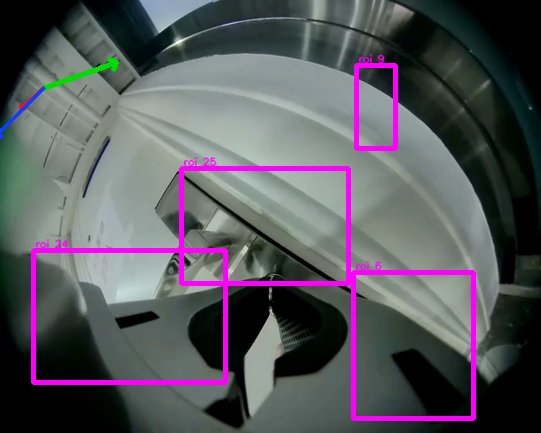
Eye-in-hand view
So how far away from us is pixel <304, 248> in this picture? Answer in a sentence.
In this image, the depth of pixel <304, 248> is roughly 5.1 inches.
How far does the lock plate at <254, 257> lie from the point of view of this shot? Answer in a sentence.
From the lens, the lock plate at <254, 257> is about 5.0 inches away.
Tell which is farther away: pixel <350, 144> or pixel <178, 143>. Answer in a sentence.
Of pixel <350, 144> and pixel <178, 143>, the one farther from the camera is pixel <178, 143>.
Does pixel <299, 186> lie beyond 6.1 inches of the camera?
no
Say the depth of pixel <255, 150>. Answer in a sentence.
Looking through the camera, pixel <255, 150> is about 4.5 inches away.
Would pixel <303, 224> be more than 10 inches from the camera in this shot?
no
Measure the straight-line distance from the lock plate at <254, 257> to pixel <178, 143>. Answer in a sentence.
In the real scene, the lock plate at <254, 257> and pixel <178, 143> are separated by 7.1 inches, point to point.
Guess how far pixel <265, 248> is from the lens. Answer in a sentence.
Looking through the camera, pixel <265, 248> is about 5.0 inches away.
